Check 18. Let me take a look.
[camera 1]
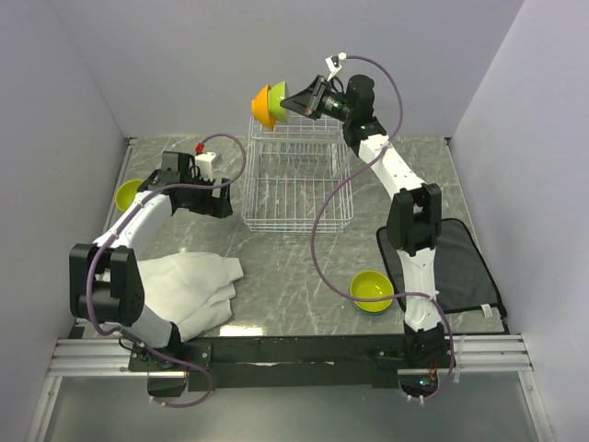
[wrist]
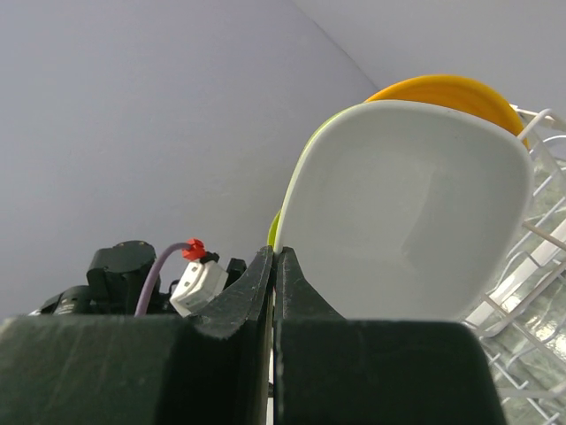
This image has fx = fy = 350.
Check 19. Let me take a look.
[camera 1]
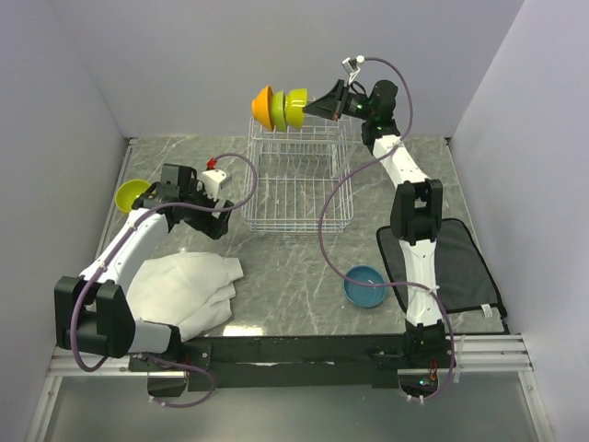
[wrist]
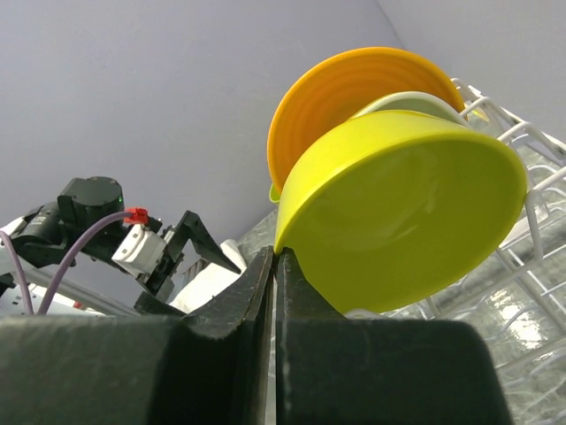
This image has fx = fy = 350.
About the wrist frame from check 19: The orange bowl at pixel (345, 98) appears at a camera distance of 217 mm.
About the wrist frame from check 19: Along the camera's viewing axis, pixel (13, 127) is 712 mm out.
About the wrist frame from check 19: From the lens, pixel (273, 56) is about 692 mm away.
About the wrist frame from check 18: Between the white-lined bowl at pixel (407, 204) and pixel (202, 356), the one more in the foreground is pixel (202, 356).
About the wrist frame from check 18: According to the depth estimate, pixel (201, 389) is 41 mm from the camera.
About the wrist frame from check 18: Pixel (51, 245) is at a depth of 691 mm.
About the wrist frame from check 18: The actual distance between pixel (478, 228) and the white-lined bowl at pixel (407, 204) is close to 35 mm.
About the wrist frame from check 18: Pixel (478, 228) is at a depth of 157 mm.
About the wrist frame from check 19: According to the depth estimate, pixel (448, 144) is 155 mm from the camera.
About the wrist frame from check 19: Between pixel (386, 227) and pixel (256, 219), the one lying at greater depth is pixel (256, 219).
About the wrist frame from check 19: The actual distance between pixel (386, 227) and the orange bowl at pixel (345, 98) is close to 85 mm.
